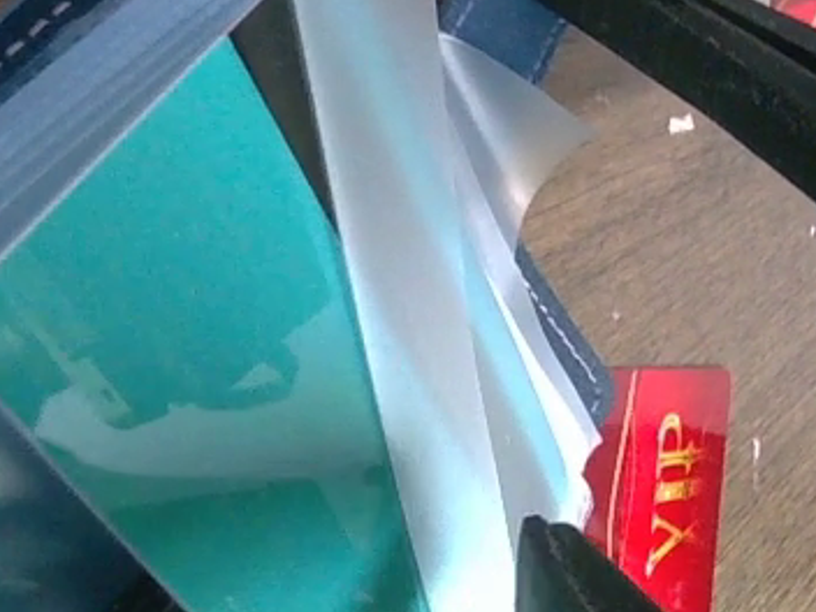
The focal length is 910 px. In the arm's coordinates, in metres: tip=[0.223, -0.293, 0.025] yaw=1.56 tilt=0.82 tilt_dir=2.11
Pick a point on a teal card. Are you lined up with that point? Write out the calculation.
Teal card: at (226, 450)
Spot straight below the gripper: (379, 580)
Gap right in the picture: about -0.021 m
Gap up in the picture: about 0.019 m
Picture right, in the arm's axes = (cos(yaw), sin(yaw)) = (cos(1.56), sin(1.56)) = (0.011, 1.000)
Picture up, in the arm's axes = (-sin(yaw), cos(yaw)) = (-1.000, 0.011)
Move = gap right * picture right + gap up * picture up = -0.021 * (0.011, 1.000) + 0.019 * (-1.000, 0.011) = (-0.019, -0.021) m
New position = tip + move = (0.223, -0.293) + (-0.019, -0.021) = (0.204, -0.314) m
Length of the move = sqrt((-0.019)^2 + (-0.021)^2) = 0.028 m
Lined up (within 0.02 m)? 0.028 >= 0.02, so no
